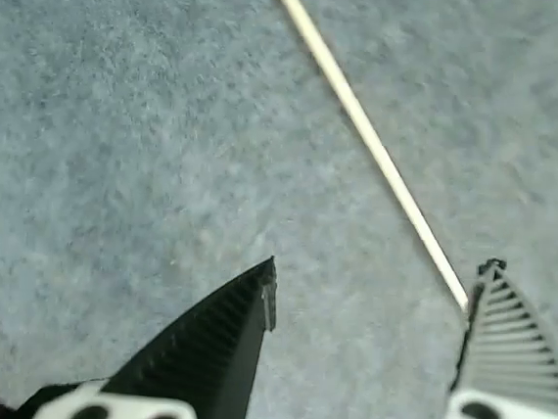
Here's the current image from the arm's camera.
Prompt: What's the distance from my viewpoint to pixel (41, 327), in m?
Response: 0.253 m or so.

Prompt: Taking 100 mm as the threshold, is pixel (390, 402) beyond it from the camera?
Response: yes

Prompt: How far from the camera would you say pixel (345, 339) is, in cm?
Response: Its depth is about 25.2 cm.

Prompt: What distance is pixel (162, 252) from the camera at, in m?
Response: The depth is 0.230 m.

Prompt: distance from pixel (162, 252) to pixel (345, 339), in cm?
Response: About 11.2 cm apart.

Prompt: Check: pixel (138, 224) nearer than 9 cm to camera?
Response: no

